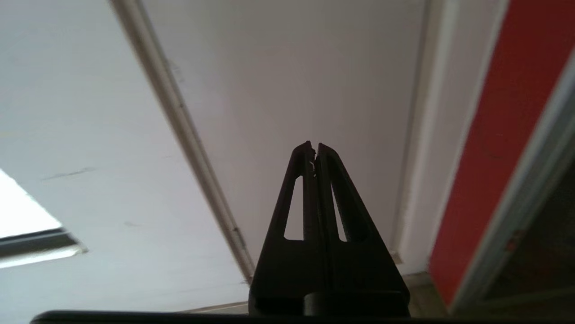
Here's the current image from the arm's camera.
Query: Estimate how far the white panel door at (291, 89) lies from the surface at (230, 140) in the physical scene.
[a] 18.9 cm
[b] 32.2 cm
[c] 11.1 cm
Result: [a] 18.9 cm
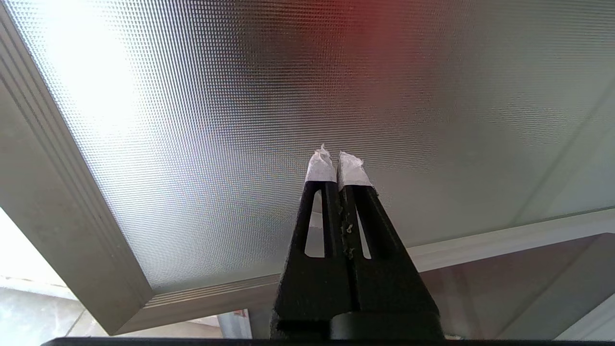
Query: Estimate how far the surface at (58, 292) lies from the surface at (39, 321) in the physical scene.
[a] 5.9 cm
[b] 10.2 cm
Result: [b] 10.2 cm
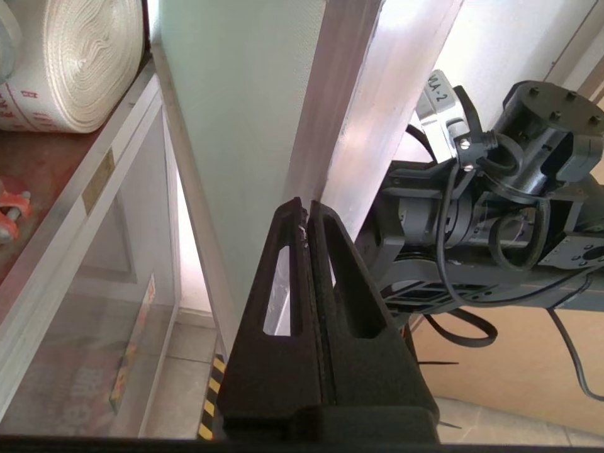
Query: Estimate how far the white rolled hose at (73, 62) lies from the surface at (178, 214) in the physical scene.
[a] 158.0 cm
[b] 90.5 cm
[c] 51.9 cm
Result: [c] 51.9 cm
